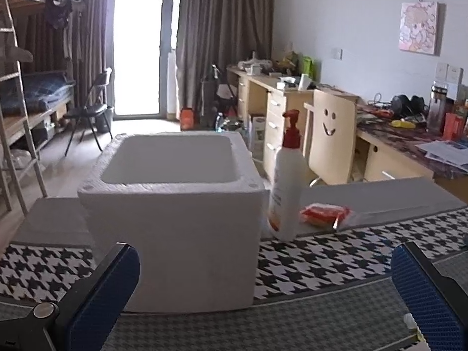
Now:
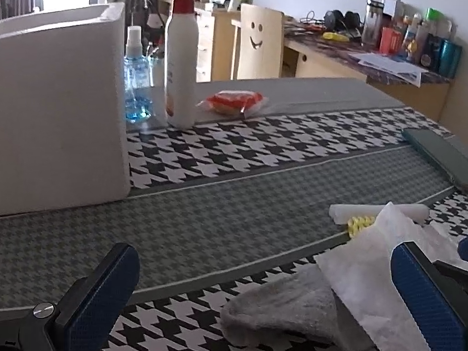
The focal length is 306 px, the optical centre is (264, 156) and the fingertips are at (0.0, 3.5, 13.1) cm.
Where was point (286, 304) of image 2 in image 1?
out of view
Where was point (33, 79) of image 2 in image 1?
[190, 226]
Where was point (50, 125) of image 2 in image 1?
[200, 258]
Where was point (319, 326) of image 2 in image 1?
out of view
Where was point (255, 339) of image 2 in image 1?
out of view
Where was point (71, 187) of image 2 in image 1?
[206, 299]
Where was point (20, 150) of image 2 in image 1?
[168, 272]
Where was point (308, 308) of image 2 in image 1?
out of view
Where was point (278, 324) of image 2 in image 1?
out of view
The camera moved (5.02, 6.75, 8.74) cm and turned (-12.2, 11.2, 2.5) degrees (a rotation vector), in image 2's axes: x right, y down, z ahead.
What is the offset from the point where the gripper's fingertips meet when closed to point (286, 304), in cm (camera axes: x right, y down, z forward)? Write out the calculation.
Match in image 1: out of view, so can't triangulate
Depth by eye ≈ 18.4 cm
Right of the camera ≈ 1.5 cm
Down from the camera ≈ 9.7 cm
From the fingertips = (right, down, depth) - fingertips = (1.5, 9.7, 18.4) - (0.0, 3.5, 13.1) = (1.5, 6.2, 5.3) cm
Between the fingers? no
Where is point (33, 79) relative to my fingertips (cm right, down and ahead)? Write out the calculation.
Match in image 1: (190, 226)
Lens distortion: too large to triangulate
Depth by eye ≈ 16.9 cm
Right of the camera ≈ -16.7 cm
Down from the camera ≈ -5.6 cm
From the fingertips = (right, down, depth) - fingertips = (-16.7, -5.6, 16.9) - (0.0, 3.5, 13.1) = (-16.7, -9.1, 3.8) cm
Between the fingers? no
